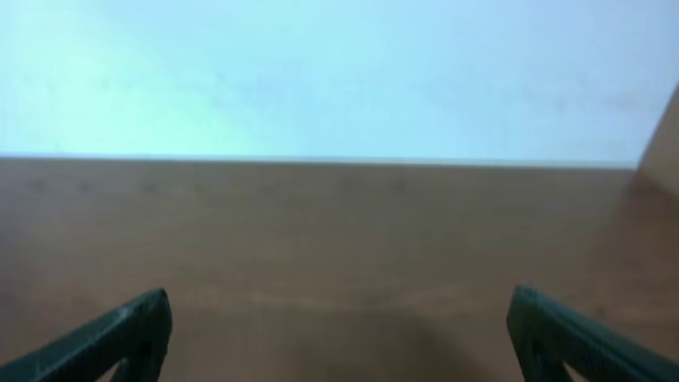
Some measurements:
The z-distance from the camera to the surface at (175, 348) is 316 millimetres.
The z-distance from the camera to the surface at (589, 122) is 586 millimetres.
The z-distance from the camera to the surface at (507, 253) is 433 millimetres.
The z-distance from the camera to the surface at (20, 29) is 563 millimetres.
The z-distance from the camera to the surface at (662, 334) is 334 millimetres.
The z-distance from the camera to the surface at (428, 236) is 461 millimetres.
